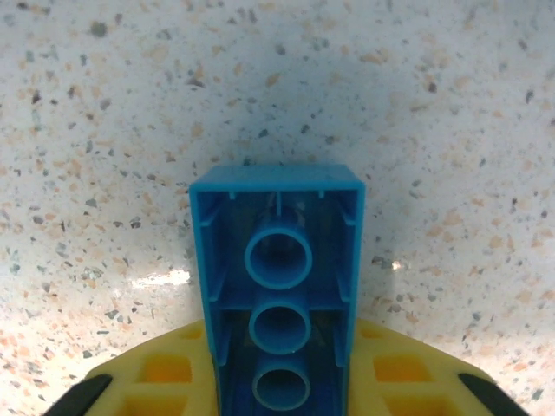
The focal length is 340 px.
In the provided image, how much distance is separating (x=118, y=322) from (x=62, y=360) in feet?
0.08

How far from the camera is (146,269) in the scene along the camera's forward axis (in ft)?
0.31

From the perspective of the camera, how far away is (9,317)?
3.97 inches

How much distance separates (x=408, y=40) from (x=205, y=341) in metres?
0.08

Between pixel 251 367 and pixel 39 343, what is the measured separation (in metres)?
0.07

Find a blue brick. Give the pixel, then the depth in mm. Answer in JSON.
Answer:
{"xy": [277, 260], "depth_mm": 76}

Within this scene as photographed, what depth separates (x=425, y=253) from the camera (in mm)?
89

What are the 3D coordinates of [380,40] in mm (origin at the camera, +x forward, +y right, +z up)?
(75, 22, 38)

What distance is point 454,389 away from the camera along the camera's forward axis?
0.06 meters

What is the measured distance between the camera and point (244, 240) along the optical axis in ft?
0.27

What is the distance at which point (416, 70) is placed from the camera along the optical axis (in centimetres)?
7.6

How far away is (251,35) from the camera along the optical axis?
75 mm

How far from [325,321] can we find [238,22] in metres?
0.07

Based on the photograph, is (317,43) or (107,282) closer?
(317,43)

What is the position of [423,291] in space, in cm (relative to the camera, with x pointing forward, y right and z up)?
(9.2, 3.9, -2.2)

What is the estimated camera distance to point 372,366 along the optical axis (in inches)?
2.69
